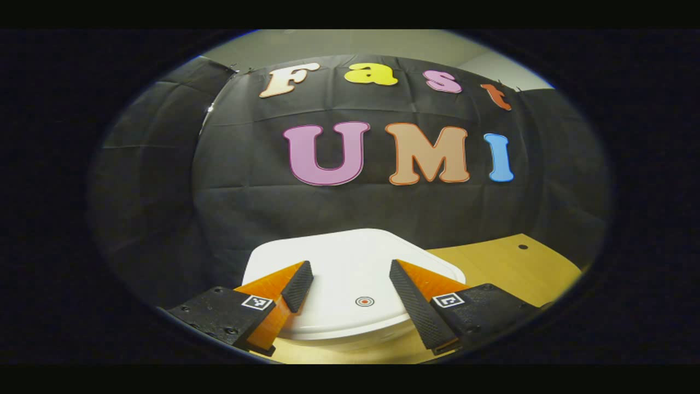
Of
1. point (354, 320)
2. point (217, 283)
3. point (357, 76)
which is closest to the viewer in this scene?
point (354, 320)

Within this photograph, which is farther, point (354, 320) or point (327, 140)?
point (327, 140)

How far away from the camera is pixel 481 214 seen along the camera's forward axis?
0.611m

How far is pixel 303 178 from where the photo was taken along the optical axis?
2.100 ft

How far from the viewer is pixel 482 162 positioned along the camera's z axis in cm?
56.4

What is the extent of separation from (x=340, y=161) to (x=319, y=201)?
0.617 feet

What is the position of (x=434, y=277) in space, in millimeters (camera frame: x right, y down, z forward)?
(62, 65, 103)

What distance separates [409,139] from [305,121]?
0.408 m

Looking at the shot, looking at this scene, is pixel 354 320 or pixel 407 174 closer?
pixel 354 320

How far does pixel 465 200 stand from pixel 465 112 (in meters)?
0.437

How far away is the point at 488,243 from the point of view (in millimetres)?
618

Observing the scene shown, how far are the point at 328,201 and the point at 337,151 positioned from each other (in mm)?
219

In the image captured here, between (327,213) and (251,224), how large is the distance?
1.124 ft

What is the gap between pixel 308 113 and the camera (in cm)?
59.4

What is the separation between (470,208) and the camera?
0.614 m

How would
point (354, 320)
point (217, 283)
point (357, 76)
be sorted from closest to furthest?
point (354, 320) → point (357, 76) → point (217, 283)

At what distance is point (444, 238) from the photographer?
0.658 meters

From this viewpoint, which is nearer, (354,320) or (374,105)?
(354,320)

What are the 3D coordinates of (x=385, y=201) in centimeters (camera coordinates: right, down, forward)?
(13.4, 1.3, 64.5)

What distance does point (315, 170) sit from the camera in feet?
2.077

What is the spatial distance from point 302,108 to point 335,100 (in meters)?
0.139

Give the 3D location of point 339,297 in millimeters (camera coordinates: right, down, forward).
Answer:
(-8, 94, 123)

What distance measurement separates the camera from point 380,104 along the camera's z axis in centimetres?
56.4
